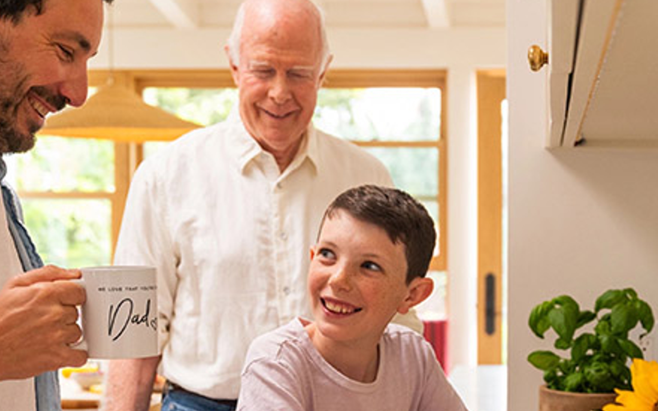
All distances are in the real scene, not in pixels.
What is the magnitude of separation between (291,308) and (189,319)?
19 centimetres

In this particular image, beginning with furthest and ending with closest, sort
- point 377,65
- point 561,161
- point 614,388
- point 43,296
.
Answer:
point 377,65
point 561,161
point 614,388
point 43,296

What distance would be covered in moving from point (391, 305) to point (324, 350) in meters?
0.11

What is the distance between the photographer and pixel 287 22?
6.51 feet

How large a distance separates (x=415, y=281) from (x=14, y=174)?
5.99 meters

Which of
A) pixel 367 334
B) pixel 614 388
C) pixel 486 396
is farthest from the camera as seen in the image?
pixel 486 396

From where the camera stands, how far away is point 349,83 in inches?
264

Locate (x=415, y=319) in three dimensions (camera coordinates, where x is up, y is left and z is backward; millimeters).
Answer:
(-230, -176, -2074)

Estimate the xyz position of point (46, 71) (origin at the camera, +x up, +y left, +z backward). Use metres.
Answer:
(0.17, 0.36, -1.32)

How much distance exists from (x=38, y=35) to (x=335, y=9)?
17.8ft

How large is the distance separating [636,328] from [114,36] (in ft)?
17.3

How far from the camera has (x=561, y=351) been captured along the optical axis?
2.01 metres

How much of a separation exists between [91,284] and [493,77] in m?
5.56

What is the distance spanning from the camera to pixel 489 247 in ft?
21.1

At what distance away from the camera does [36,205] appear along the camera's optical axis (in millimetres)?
6923

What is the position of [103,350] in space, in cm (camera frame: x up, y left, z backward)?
(-17, 26, -118)

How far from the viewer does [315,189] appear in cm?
204

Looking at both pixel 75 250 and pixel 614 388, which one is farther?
pixel 75 250

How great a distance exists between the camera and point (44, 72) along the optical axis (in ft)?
4.32

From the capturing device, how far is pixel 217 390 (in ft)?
6.11

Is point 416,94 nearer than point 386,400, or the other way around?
point 386,400

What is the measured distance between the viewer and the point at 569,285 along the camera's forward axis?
6.59ft
